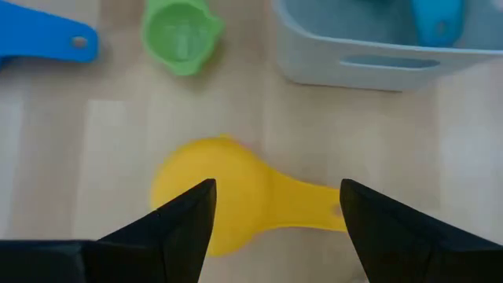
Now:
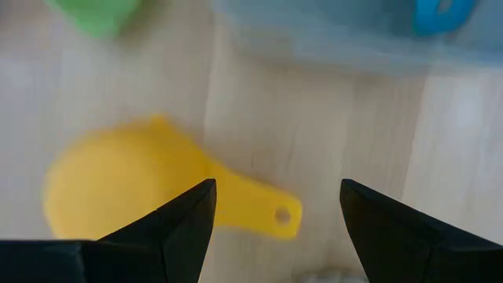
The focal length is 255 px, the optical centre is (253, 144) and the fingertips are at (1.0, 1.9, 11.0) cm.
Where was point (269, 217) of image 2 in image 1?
[327, 213]
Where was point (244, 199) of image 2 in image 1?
[301, 198]
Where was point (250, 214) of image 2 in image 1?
[308, 211]
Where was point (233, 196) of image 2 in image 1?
[291, 197]
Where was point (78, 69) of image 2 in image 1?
[162, 105]
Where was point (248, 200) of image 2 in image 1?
[305, 198]
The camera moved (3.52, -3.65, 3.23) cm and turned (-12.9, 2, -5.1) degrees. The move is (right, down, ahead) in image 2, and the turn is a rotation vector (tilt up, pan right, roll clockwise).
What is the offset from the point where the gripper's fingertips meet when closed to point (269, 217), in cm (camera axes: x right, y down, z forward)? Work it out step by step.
Match in image 1: (327, 213)
Lens distortion: small
With the camera's turn undone = (327, 213) rotated by (12.9, -2, 5.1) degrees = (311, 159)
Shift in y = 159 - 217 = -58 px
Pixels from centre = 159 - 144 = 15 px
Depth = (focal length * move down - pixels from centre * move ahead) / shift = (255 * (-3.65) - 15 * 3.23) / (-58) = (-930.75 - 48.45) / (-58) = -979.2 / (-58) = 16.9 cm
Right of the camera = (x - centre x) * depth / focal length = (269 - 253) * 16.9 / 255 = 1.1 cm
Down from the camera = (y - centre y) * depth / focal length = (217 - 144) * 16.9 / 255 = 4.8 cm
From the fingertips = (right, down, depth) - fingertips = (1.1, 4.8, 16.9) - (1.0, 1.9, 11.0) = (0.1, 2.9, 5.9) cm
Between the fingers? no
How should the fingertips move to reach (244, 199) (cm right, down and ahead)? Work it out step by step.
Match in image 1: (301, 198)
Lens distortion: small
With the camera's turn undone = (301, 198) rotated by (12.9, -2, 5.1) degrees = (288, 143)
Shift in y = 143 - 199 = -56 px
Pixels from centre = 143 - 144 = -1 px
Depth = (focal length * move down - pixels from centre * move ahead) / shift = (255 * (-3.65) - (-1) * 3.23) / (-56) = (-930.75 - (-3.23)) / (-56) = -927.52 / (-56) = 16.6 cm
Right of the camera = (x - centre x) * depth / focal length = (244 - 253) * 16.6 / 255 = -0.6 cm
Down from the camera = (y - centre y) * depth / focal length = (199 - 144) * 16.6 / 255 = 3.6 cm
From the fingertips = (right, down, depth) - fingertips = (-0.6, 3.6, 16.6) - (1.0, 1.9, 11.0) = (-1.6, 1.7, 5.6) cm
Between the fingers? no
